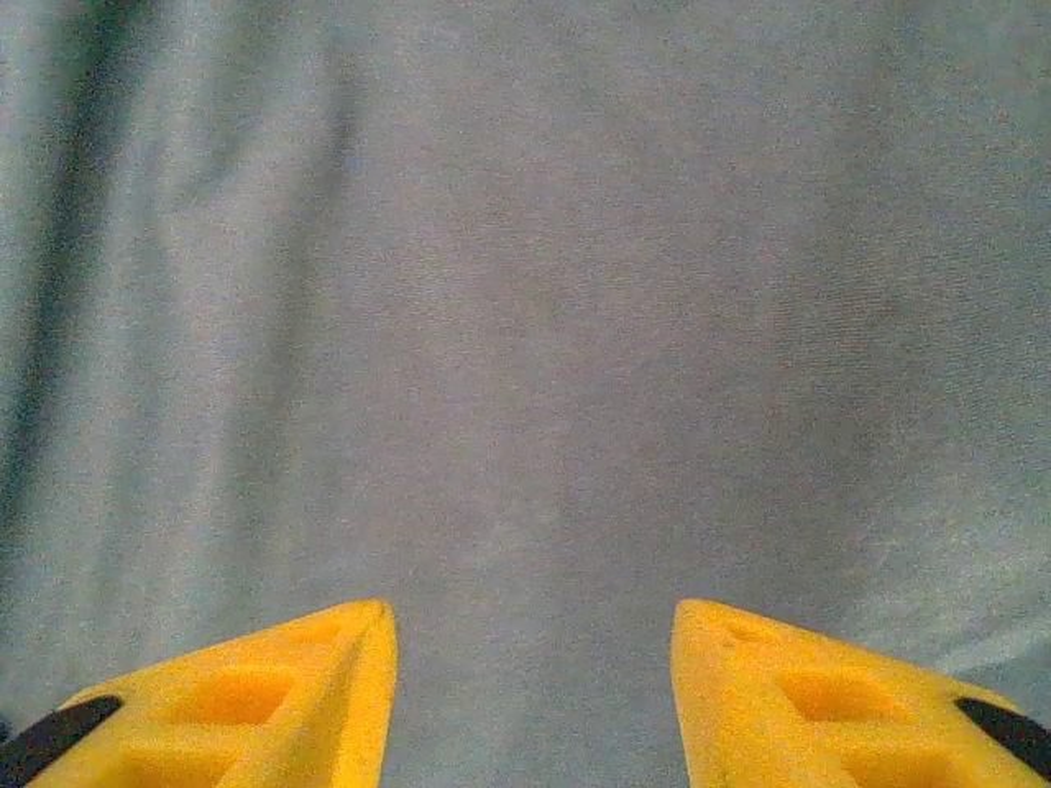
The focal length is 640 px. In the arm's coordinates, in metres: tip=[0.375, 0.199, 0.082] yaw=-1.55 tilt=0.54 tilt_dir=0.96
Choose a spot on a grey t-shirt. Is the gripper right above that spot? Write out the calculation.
Grey t-shirt: pixel (541, 296)
Going straight down, the gripper lands at: (651, 505)
Error right in the picture ≈ -0.028 m
Error up in the picture ≈ 0.049 m
Picture right, in the arm's axes = (cos(yaw), sin(yaw)) = (cos(-1.55), sin(-1.55)) = (0.021, -1.000)
Picture up, in the arm's axes = (-sin(yaw), cos(yaw)) = (1.000, 0.021)
Move = error right × picture right + error up × picture up = -0.028 × (0.021, -1.000) + 0.049 × (1.000, 0.021) = (0.048, 0.029) m
Target = tip + move = (0.375, 0.199) + (0.048, 0.029) = (0.423, 0.228) m
Distance to move = √(0.048² + 0.029²) = 0.056 m
Lined up (within 0.02 m)? 0.056 ≥ 0.02, so no
